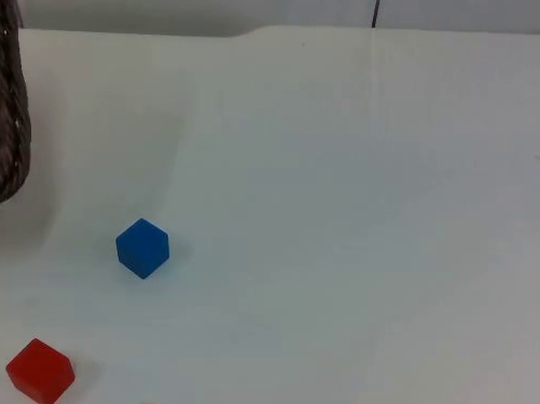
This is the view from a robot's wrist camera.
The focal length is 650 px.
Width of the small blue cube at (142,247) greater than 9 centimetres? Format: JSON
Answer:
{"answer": false}
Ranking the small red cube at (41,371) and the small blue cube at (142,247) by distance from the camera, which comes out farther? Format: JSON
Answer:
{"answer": "small blue cube"}
